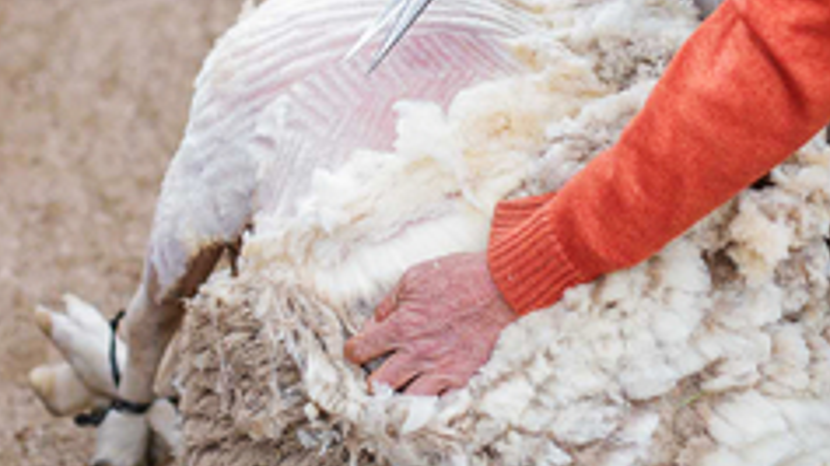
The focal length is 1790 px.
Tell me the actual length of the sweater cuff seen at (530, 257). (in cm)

9.7 cm

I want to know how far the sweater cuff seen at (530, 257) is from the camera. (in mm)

1567 mm

